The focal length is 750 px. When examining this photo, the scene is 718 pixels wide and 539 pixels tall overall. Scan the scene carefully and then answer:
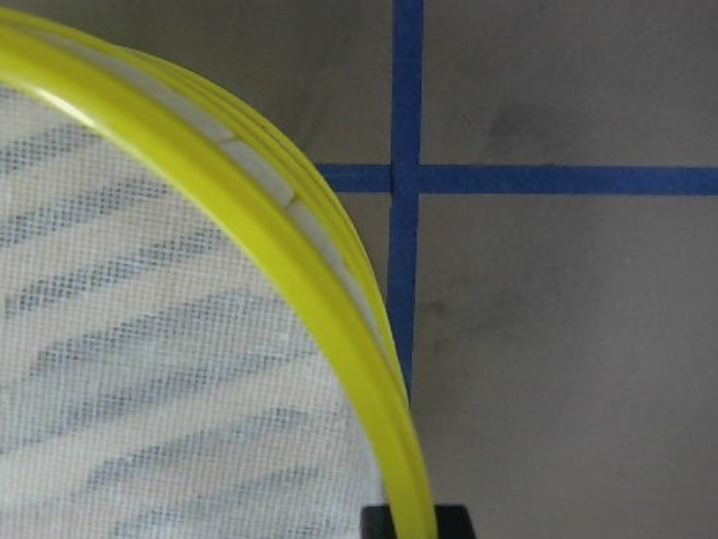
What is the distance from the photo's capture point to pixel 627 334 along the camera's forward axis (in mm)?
278

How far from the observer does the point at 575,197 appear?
265 millimetres

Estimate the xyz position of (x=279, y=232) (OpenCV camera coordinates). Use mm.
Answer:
(-13, -6, 121)

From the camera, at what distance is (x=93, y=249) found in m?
0.181

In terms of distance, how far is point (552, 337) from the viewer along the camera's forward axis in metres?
0.277

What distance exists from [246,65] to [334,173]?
46 mm

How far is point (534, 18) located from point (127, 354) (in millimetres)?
168

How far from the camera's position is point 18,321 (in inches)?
7.41

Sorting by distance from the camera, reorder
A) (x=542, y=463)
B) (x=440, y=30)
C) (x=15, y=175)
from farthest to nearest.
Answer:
(x=542, y=463) > (x=440, y=30) > (x=15, y=175)

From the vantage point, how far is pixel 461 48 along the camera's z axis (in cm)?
25.1

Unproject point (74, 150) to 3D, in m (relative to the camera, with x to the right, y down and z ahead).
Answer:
(-0.065, -0.027, 0.173)

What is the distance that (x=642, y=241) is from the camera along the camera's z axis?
27.0 centimetres

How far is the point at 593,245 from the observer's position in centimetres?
26.9

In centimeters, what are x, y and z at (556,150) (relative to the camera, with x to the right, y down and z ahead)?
(6.8, -4.1, 26.1)

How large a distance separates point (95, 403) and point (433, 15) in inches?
6.30

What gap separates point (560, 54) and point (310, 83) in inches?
3.35

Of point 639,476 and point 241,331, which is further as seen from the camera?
point 639,476

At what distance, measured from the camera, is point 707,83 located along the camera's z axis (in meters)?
0.257

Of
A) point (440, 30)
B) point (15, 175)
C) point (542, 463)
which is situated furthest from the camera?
point (542, 463)

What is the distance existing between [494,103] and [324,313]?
15.6cm

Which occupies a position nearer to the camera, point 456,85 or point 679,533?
point 456,85

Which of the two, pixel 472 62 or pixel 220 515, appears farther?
pixel 472 62

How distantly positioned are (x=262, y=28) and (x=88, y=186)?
98 millimetres
